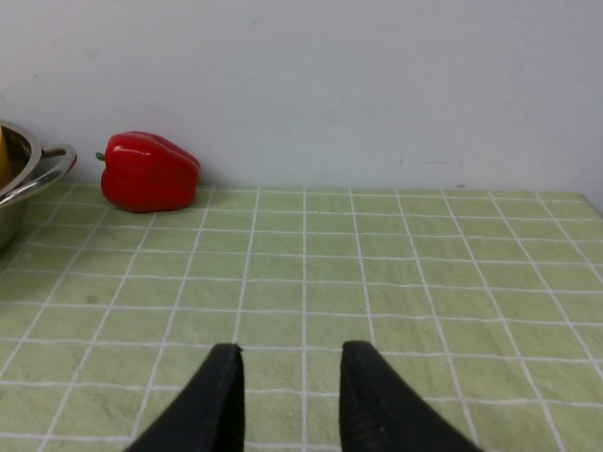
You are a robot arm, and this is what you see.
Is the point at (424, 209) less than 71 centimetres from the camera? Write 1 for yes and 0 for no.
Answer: 1
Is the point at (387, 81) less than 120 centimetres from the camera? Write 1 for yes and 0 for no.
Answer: 1
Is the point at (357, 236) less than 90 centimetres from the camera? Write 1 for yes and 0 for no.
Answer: 1
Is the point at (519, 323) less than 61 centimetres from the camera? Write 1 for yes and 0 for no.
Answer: 1
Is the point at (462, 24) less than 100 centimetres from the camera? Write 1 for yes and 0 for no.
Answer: 1
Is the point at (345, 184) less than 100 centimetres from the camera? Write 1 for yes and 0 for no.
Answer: 1
